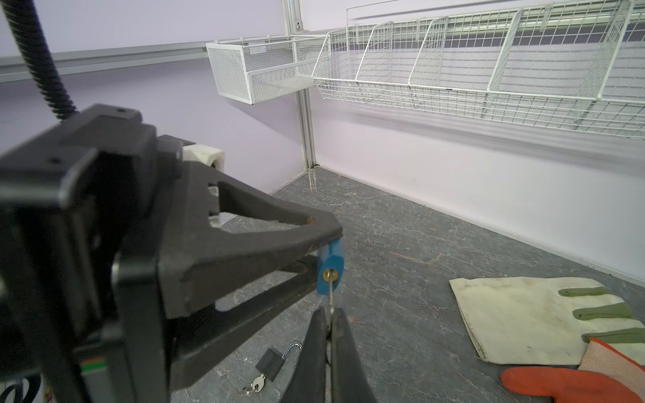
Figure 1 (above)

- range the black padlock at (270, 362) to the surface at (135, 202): 36.1 centimetres
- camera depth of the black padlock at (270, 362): 33.9 centimetres
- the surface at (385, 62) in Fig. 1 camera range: 54.0 centimetres
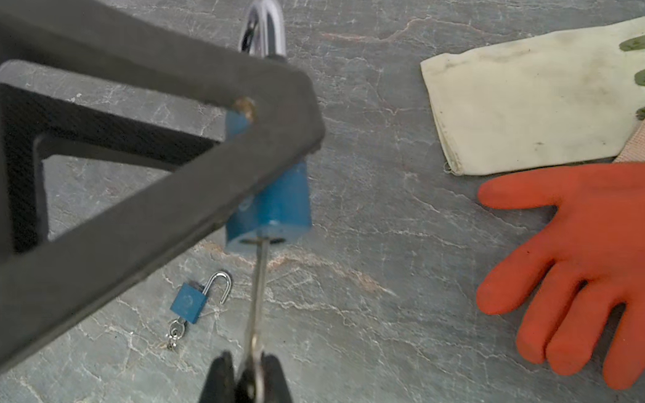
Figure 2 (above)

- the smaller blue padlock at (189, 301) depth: 35.8 centimetres
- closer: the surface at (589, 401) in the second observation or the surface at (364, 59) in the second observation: The surface at (589, 401) in the second observation
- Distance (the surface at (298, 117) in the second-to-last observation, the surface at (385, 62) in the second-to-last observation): 35.3 centimetres
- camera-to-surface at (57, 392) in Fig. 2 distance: 34.4 centimetres
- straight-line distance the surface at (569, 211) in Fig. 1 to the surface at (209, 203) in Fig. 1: 63.9 centimetres
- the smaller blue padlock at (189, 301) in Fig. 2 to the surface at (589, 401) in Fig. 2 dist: 28.9 centimetres
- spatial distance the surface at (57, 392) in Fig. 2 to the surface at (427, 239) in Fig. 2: 34.0 centimetres
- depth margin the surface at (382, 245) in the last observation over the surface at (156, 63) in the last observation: 31.1 centimetres
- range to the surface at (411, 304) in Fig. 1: 39.9 centimetres
